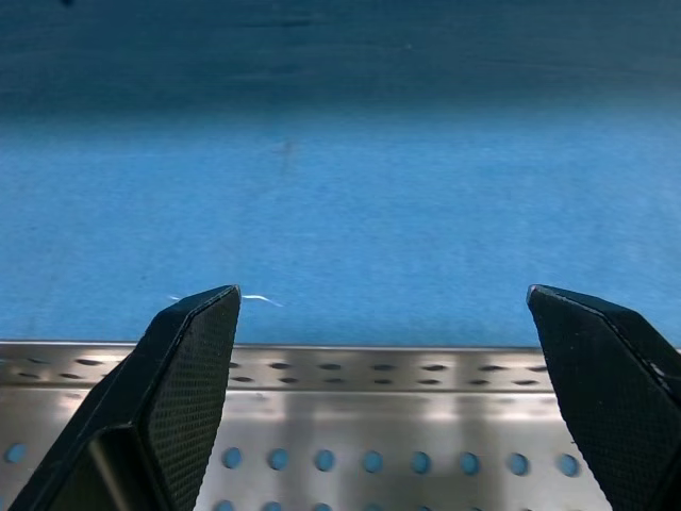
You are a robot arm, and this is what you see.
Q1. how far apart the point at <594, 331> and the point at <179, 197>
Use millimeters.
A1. 163mm.

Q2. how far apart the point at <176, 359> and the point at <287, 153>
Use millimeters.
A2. 143mm.

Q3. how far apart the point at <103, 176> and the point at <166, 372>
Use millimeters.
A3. 164mm.

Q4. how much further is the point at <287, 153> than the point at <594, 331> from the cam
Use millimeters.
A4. 118mm.

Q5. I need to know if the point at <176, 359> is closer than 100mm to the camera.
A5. Yes.

